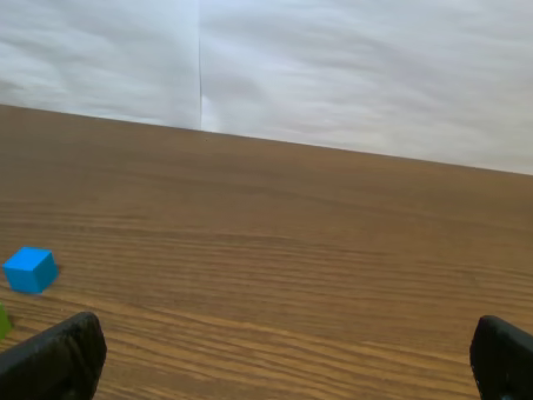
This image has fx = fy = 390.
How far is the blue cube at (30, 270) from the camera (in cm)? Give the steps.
Actual size ≈ 3.9 cm
Endpoints: (30, 247), (30, 293)
Apparent size = 293 − 247 = 46 px
Depth = focal length × actual size ÷ apparent size = 390 × 3.9 ÷ 46 = 33.1 cm
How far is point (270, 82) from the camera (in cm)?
58.9
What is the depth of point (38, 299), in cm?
31.9
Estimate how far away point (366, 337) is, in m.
0.311
